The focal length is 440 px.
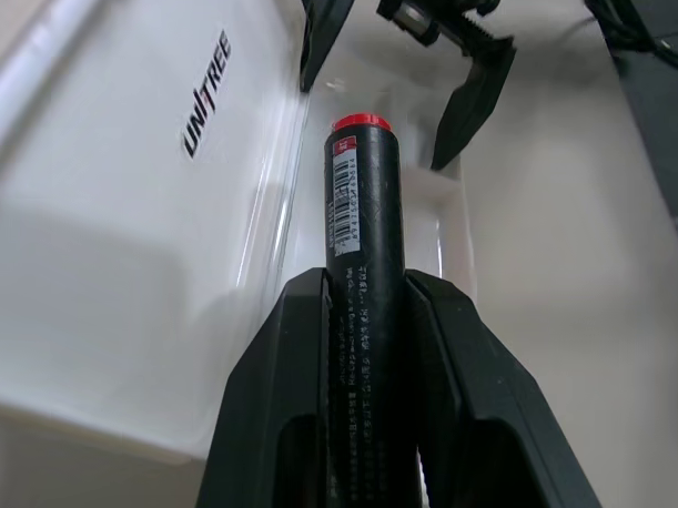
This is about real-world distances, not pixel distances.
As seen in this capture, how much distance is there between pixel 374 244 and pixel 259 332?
0.033m

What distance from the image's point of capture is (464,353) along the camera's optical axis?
6.5 centimetres

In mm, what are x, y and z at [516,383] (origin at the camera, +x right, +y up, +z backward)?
(25, -18, -62)

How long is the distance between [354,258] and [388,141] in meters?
0.033

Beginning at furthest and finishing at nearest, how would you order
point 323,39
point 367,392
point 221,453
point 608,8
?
1. point 608,8
2. point 323,39
3. point 367,392
4. point 221,453

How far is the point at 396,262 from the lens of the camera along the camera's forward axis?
93 millimetres

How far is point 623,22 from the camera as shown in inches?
12.74

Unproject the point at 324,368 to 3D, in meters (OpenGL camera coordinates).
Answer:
(-0.002, -0.017, -0.063)

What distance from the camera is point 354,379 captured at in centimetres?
7.9

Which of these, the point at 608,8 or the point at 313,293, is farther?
the point at 608,8

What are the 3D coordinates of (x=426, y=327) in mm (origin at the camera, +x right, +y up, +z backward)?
(15, -12, -73)

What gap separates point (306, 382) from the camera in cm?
6.1

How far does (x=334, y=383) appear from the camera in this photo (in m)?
0.081

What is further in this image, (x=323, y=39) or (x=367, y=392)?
(x=323, y=39)

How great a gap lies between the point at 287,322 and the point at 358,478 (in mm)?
30

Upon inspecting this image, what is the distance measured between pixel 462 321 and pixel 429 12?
0.663 ft

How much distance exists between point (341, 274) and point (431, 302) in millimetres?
21

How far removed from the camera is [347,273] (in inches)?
3.52

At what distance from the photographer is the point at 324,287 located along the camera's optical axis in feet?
0.283

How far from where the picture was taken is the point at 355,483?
0.074m

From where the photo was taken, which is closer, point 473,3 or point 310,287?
point 310,287

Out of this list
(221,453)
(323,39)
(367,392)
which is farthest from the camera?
(323,39)

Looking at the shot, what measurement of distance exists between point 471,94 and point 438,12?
46mm
